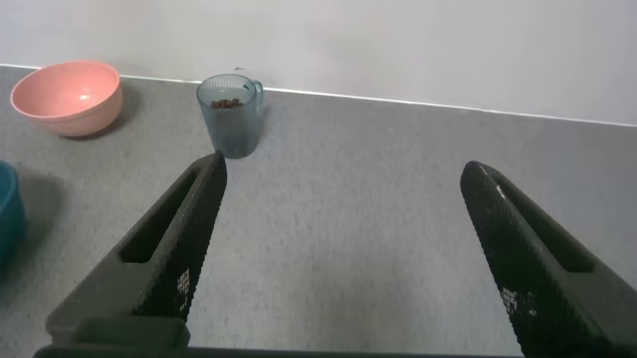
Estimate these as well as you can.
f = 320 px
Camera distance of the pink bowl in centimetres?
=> 54.3
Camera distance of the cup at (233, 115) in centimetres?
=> 45.0
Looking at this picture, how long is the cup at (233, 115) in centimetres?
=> 12.7
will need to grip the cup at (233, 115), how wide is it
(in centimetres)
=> 8.2
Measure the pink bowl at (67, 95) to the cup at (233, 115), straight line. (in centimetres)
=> 32.6
